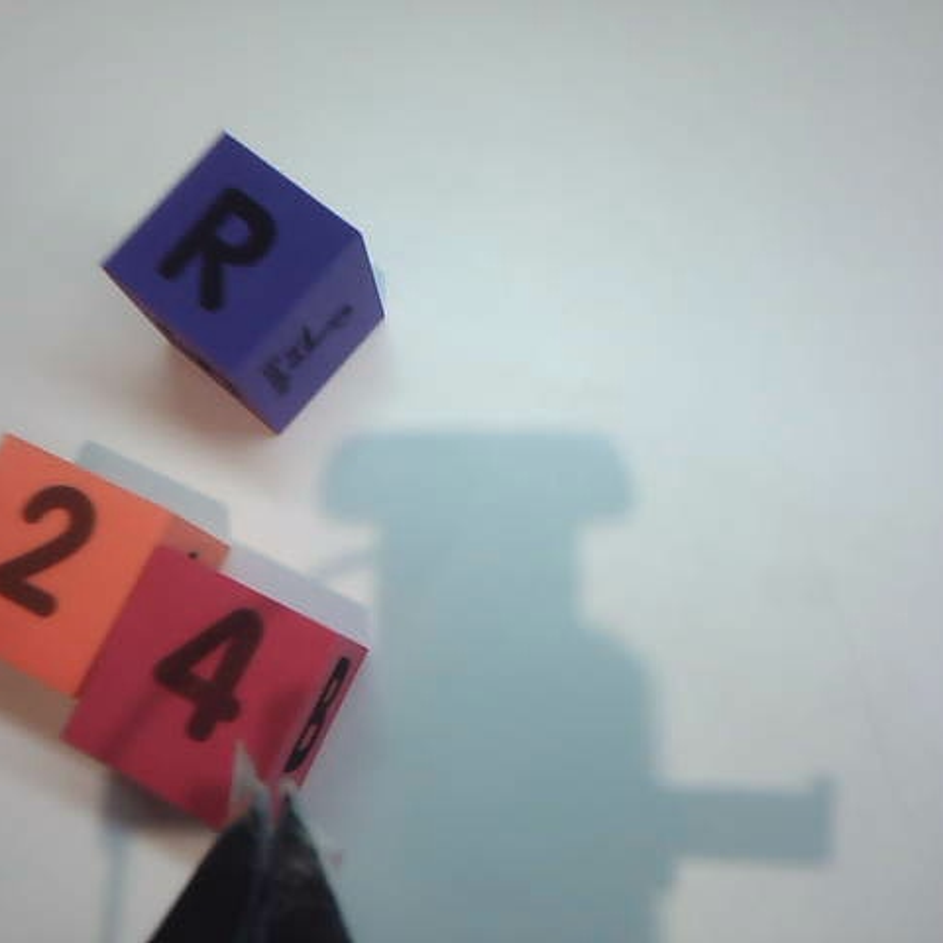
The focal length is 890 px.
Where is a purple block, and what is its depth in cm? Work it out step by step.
Pixel: (252, 276)
Opposite edges: (163, 199), (344, 356)
Size in the image = √((344 − 163)² + (356 − 199)²) = 240 px
Actual size ≈ 6.7 cm
Distance = focal length × actual size ÷ size in the image = 890 × 6.7 ÷ 240 = 24.8 cm
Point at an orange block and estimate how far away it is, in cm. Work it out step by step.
Pixel: (38, 564)
Opposite edges: (19, 667), (117, 487)
Size in the image = √((117 − 19)² + (667 − 487)²) = 205 px
Actual size ≈ 4.9 cm
Distance = focal length × actual size ÷ size in the image = 890 × 4.9 ÷ 205 = 21.3 cm
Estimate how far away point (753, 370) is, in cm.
25.6
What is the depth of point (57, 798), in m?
0.257
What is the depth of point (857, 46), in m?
0.274
